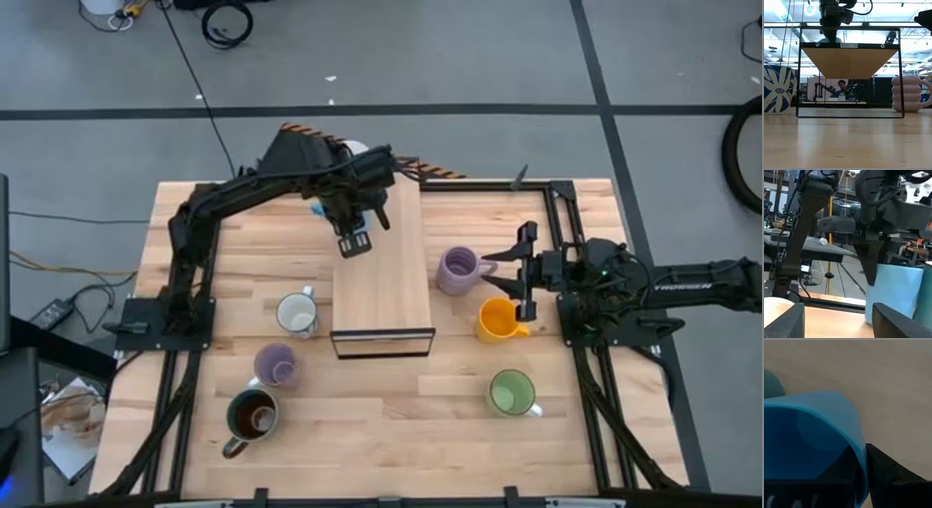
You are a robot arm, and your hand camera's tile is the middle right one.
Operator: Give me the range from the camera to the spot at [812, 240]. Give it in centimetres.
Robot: 137.8
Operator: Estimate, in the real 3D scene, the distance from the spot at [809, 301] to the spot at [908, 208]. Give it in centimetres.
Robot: 53.6
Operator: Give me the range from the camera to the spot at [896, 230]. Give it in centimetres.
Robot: 35.2
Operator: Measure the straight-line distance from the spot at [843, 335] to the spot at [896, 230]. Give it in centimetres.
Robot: 17.3
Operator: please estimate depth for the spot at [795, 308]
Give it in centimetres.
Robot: 9.4
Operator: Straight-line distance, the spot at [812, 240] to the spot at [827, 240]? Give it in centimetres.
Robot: 9.5
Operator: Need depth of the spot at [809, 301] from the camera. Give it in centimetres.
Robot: 76.5
